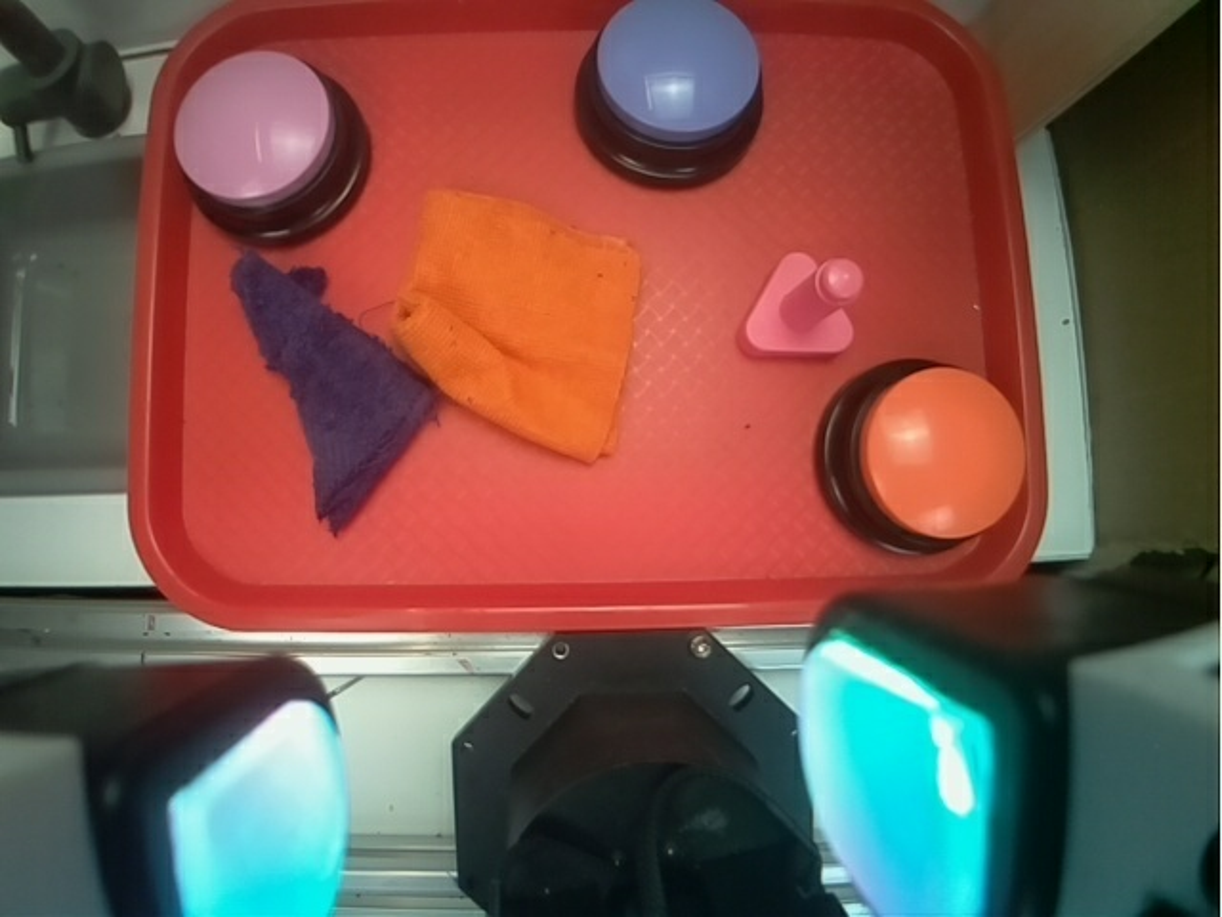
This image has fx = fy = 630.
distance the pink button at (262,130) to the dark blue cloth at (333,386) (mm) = 114
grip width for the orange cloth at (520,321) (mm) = 101
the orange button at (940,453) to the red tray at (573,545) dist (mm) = 160
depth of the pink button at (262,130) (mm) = 261
